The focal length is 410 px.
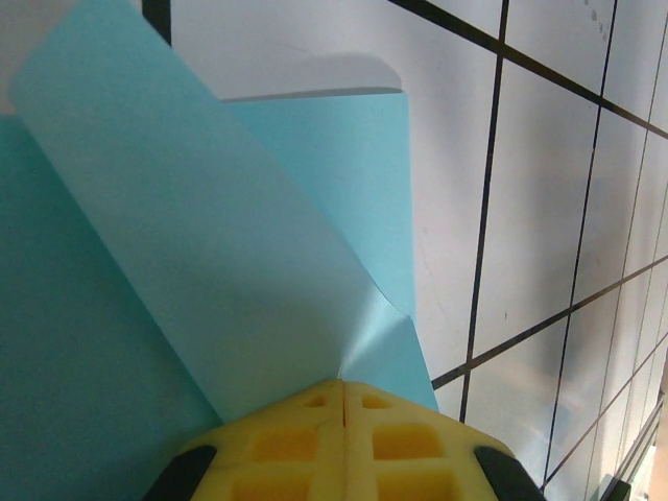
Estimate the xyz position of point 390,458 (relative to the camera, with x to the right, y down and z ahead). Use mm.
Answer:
(11, 37, 74)

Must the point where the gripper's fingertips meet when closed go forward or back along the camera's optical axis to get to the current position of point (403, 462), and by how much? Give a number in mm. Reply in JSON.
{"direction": "back", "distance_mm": 33}

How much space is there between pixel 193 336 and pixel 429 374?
7.9cm

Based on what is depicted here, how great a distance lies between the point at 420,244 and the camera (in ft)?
0.356

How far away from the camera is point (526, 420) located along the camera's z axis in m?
0.187

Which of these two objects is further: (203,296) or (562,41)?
(562,41)

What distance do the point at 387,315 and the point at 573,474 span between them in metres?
0.255

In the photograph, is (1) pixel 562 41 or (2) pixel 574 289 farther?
(2) pixel 574 289

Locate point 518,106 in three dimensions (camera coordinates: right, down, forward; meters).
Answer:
(0.061, -0.047, 0.133)

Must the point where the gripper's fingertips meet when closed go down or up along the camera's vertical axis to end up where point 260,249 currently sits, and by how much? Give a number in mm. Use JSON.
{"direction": "up", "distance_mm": 35}

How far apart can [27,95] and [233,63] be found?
2.9cm

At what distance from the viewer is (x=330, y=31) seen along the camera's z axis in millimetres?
78

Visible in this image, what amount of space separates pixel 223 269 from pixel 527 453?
19.5 centimetres

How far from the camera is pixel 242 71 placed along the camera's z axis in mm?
67

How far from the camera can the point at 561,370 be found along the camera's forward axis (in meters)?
0.211

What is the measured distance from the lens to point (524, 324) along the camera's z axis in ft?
0.547

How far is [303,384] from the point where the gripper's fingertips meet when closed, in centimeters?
1.3

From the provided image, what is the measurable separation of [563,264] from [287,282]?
157mm

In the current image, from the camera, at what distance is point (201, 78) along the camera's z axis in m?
0.063

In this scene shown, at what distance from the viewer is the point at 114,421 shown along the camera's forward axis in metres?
0.062

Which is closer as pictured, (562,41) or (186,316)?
(186,316)

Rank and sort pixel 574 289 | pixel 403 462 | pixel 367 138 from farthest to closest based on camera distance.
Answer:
pixel 574 289 → pixel 367 138 → pixel 403 462

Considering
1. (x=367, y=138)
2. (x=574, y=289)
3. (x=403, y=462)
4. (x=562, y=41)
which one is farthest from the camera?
(x=574, y=289)

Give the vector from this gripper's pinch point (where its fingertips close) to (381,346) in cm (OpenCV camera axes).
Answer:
(1.1, -1.1, 0.8)

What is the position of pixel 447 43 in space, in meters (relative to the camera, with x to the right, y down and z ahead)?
(0.029, -0.052, 0.103)

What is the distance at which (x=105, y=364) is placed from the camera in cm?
6.0

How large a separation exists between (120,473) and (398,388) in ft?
0.222
